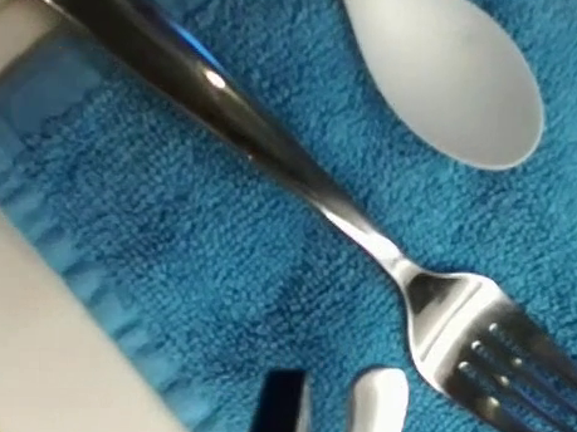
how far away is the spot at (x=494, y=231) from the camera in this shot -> 22.8 cm
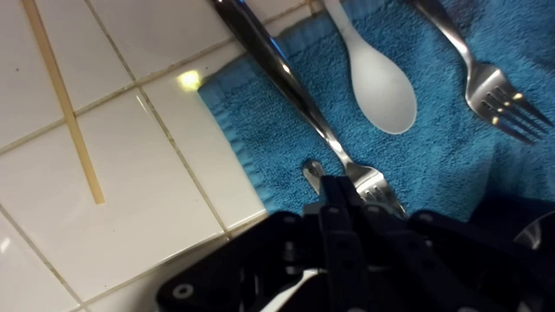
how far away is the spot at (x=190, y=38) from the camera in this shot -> 18.2 cm
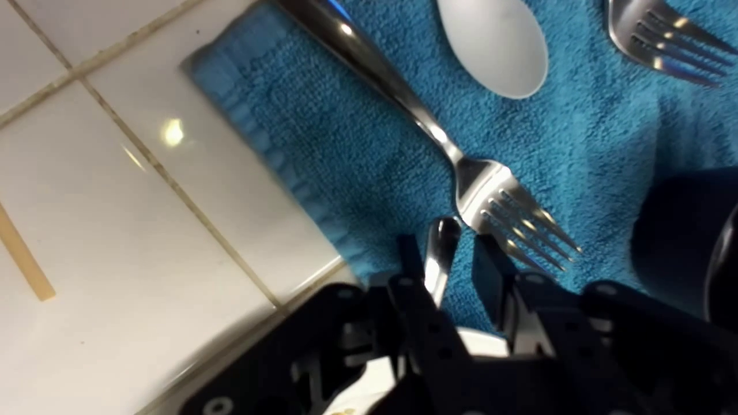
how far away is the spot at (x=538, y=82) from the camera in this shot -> 17.2 cm
